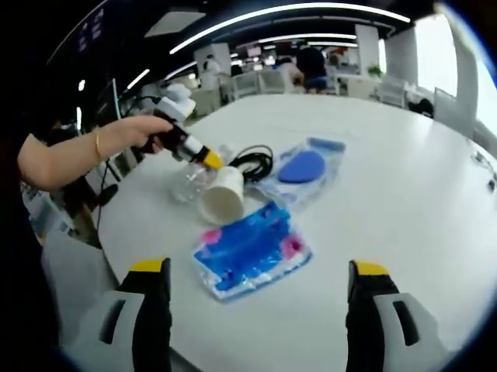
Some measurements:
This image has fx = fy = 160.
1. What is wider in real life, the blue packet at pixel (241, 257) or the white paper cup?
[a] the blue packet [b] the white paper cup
a
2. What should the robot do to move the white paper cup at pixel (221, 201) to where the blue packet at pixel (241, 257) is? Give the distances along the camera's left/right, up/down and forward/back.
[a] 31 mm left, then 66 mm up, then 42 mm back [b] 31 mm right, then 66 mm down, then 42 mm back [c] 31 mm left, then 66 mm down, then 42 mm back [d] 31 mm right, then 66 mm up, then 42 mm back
b
